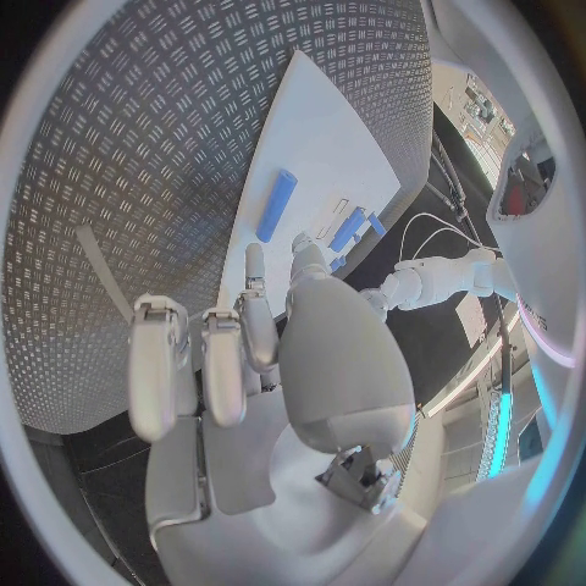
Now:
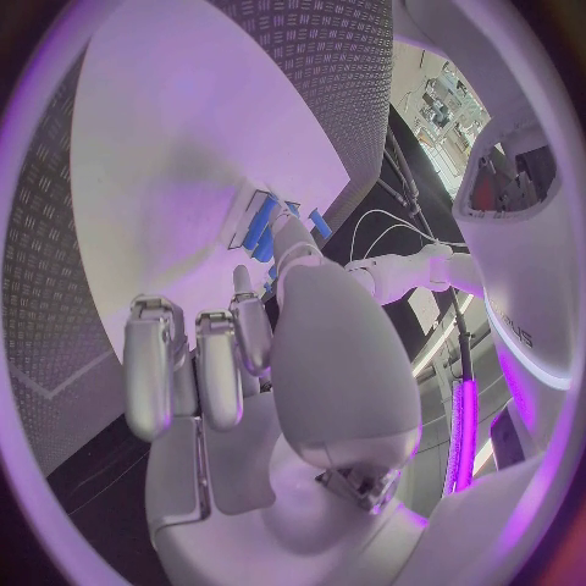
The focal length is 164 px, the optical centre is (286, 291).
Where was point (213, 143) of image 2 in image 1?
[319, 164]
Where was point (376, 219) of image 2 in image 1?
[425, 221]
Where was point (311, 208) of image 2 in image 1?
[370, 210]
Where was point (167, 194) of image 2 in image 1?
[289, 193]
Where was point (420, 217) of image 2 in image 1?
[468, 222]
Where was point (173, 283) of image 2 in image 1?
[271, 259]
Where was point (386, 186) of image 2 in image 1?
[434, 189]
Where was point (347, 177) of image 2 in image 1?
[397, 182]
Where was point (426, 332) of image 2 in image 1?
[472, 345]
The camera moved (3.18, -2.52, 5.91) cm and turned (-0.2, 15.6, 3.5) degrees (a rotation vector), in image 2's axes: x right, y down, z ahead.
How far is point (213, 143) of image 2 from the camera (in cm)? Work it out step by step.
In image 1: (319, 164)
Lens distortion: too large to triangulate
Estimated depth ~ 7.7 cm
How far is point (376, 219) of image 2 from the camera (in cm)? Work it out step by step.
In image 1: (425, 221)
Lens distortion: too large to triangulate
Estimated depth ~ 86.7 cm
